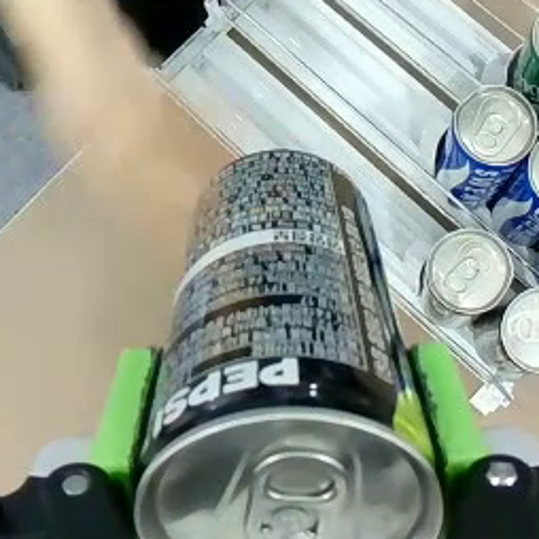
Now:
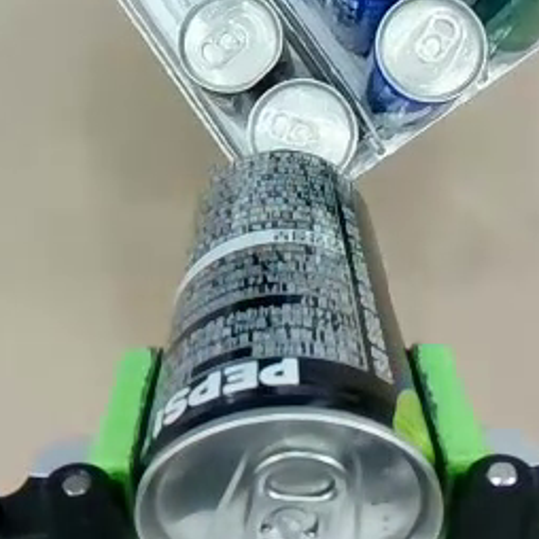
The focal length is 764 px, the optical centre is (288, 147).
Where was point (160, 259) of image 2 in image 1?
hidden
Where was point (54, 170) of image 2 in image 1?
hidden
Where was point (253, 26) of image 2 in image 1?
[486, 256]
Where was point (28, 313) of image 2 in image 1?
hidden
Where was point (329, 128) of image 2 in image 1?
out of view
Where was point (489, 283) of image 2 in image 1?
out of view
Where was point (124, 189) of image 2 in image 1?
hidden
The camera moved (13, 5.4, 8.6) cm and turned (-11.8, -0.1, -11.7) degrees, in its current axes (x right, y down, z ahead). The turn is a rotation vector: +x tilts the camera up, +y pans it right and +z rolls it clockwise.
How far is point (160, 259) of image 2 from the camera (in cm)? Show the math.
Match in image 1: hidden, so can't triangulate
Depth by eye ≈ 48.3 cm
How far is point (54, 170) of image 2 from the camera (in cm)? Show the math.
Match in image 1: hidden, so can't triangulate
Depth by eye ≈ 49.2 cm
